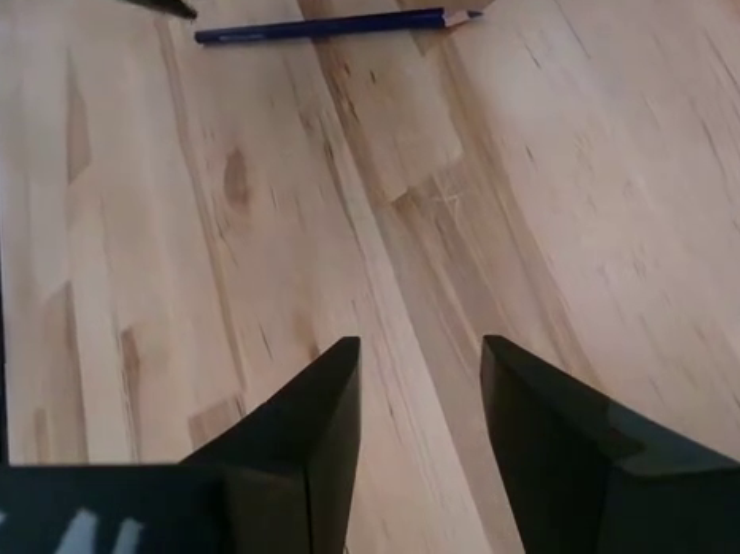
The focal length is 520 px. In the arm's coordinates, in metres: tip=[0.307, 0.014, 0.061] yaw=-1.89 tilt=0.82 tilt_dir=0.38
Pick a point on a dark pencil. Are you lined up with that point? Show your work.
Dark pencil: at (429, 16)
Going straight down, the gripper lands at: (534, 369)
Error right in the image ≈ -0.031 m
Error up in the image ≈ 0.140 m
Image right, in the arm's axes = (cos(yaw), sin(yaw)) = (cos(-1.89), sin(-1.89)) = (-0.314, -0.949)
Image up, in the arm's axes = (-sin(yaw), cos(yaw)) = (0.949, -0.314)
Move = error right × image right + error up × image up = -0.031 × (-0.314, -0.949) + 0.140 × (0.949, -0.314) = (0.143, -0.015) m
Goal = tip + move = (0.307, 0.014) + (0.143, -0.015) = (0.450, -0.001) m
Distance to move = √(0.143² + (-0.015)²) = 0.144 m
Lined up (within 0.02 m)? 0.144 ≥ 0.02, so no
